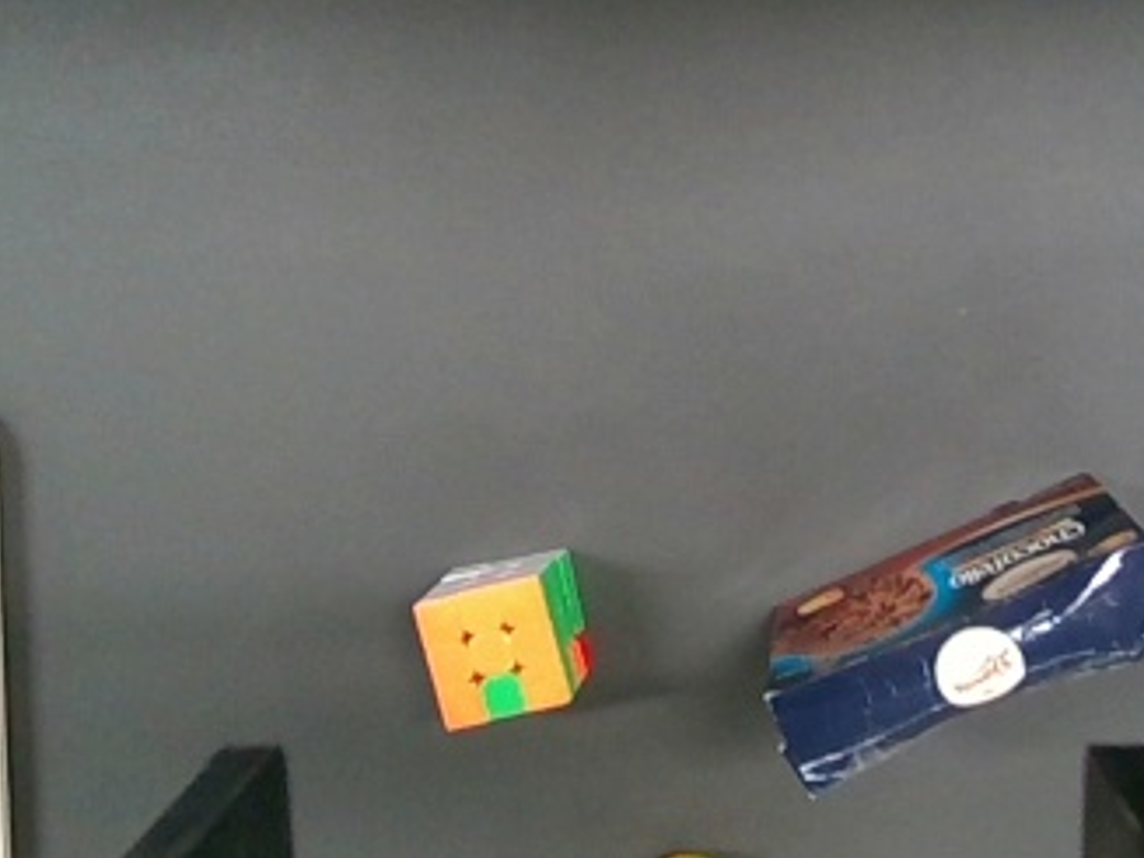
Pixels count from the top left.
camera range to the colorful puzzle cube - 55.8 centimetres
